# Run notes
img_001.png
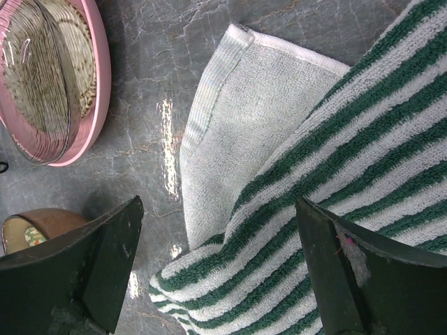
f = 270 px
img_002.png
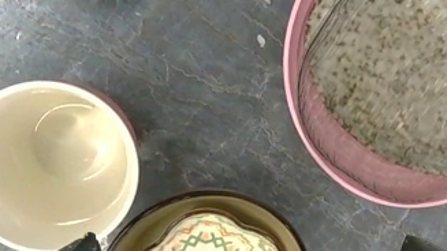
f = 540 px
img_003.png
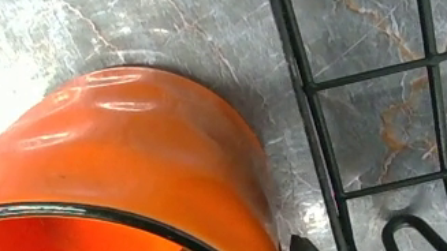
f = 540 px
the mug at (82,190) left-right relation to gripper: Left
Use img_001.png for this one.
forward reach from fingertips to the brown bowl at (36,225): 42 mm
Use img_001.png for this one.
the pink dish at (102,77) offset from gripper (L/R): 88 mm left
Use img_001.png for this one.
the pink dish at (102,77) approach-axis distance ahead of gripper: 107 mm
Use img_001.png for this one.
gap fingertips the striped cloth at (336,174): 64 mm
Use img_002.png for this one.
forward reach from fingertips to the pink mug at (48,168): 143 mm
